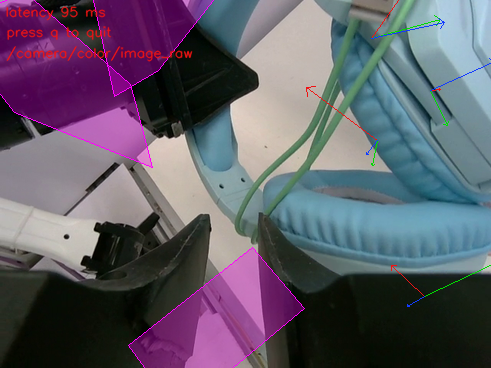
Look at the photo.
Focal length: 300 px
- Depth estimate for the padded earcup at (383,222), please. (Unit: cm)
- About 10.8 cm.
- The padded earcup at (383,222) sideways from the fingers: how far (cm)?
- 5.7 cm to the right.
